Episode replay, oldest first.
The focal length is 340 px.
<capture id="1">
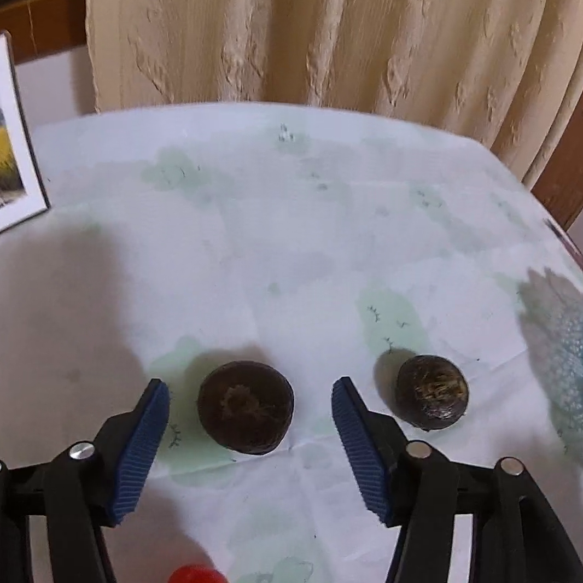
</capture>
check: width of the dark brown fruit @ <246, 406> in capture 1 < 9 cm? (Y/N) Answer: Y
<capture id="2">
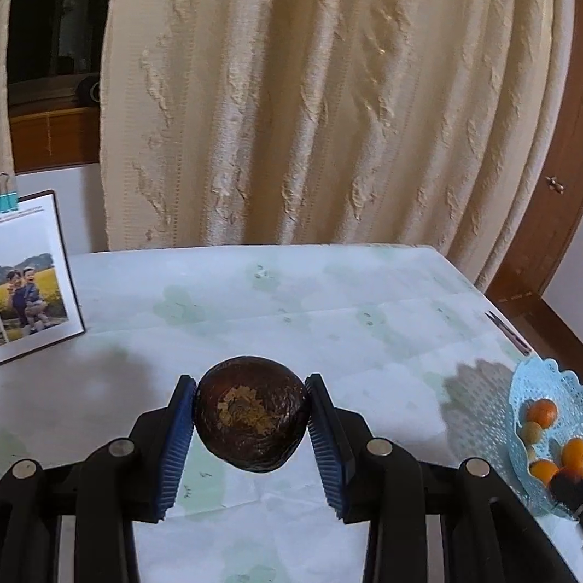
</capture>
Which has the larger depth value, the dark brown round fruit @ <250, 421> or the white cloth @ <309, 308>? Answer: the white cloth
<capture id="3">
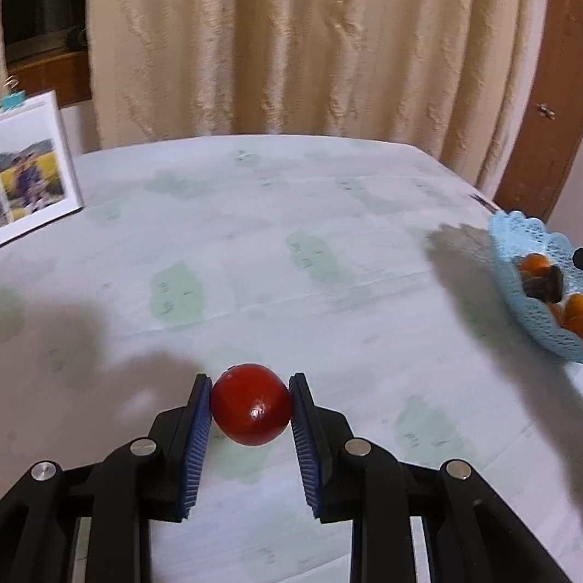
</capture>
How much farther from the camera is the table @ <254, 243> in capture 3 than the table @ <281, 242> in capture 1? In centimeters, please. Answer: 8.6 cm
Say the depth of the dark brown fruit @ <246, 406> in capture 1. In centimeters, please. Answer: about 13.0 cm
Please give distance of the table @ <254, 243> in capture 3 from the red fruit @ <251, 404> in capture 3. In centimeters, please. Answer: about 21.3 cm
